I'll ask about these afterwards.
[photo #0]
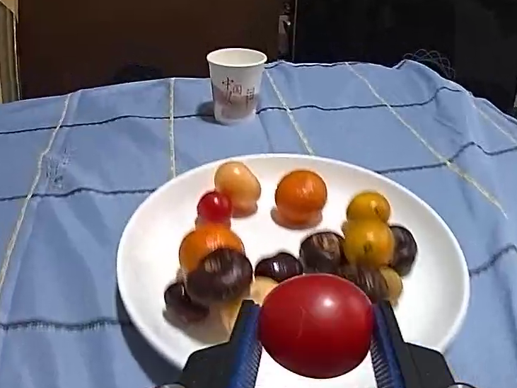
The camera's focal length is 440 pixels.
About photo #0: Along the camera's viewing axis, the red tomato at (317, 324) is 106 mm out.
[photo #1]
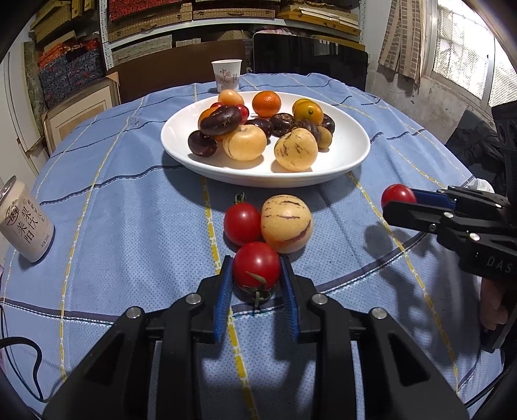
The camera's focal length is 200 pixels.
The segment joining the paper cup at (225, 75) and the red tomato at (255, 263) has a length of 447 mm.
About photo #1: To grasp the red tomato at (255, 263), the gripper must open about 29 mm.
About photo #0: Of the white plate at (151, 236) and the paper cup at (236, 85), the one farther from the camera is the paper cup.
